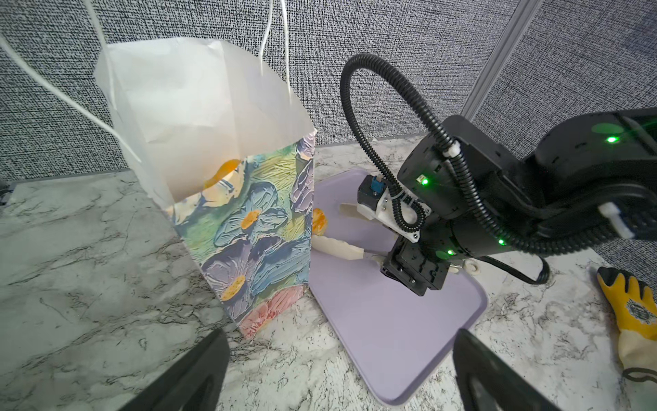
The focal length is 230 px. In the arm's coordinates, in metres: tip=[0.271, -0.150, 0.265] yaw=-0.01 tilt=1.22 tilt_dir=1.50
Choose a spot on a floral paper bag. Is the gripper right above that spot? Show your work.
Floral paper bag: at (245, 223)
Spot straight below the gripper: (302, 407)
Gap right in the picture ≈ -0.065 m
Gap up in the picture ≈ 0.091 m
Picture right, in the arm's axes = (cos(yaw), sin(yaw)) = (cos(-0.01), sin(-0.01)) = (1.000, -0.010)
Picture up, in the arm's axes = (-sin(yaw), cos(yaw)) = (0.010, 1.000)
Move = gap right * picture right + gap up * picture up = -0.065 * (1.000, -0.010) + 0.091 * (0.010, 1.000) = (-0.064, 0.092) m
Target = tip + move = (0.271, -0.150) + (-0.064, 0.092) = (0.207, -0.058) m
Length of the move = sqrt((-0.064)^2 + 0.092^2) = 0.112 m
Lined up (within 0.02 m)? 0.112 >= 0.02, so no
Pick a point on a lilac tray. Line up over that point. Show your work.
Lilac tray: at (395, 328)
Spot straight below the gripper: (302, 407)
Gap right in the picture ≈ 0.135 m
Gap up in the picture ≈ 0.089 m
Picture right, in the arm's axes = (cos(yaw), sin(yaw)) = (cos(-0.01), sin(-0.01)) = (1.000, -0.010)
Picture up, in the arm's axes = (-sin(yaw), cos(yaw)) = (0.010, 1.000)
Move = gap right * picture right + gap up * picture up = 0.135 * (1.000, -0.010) + 0.089 * (0.010, 1.000) = (0.136, 0.088) m
Target = tip + move = (0.271, -0.150) + (0.136, 0.088) = (0.407, -0.062) m
Length of the move = sqrt(0.136^2 + 0.088^2) = 0.162 m
Lined up before moving (within 0.02 m)? 0.162 >= 0.02, so no
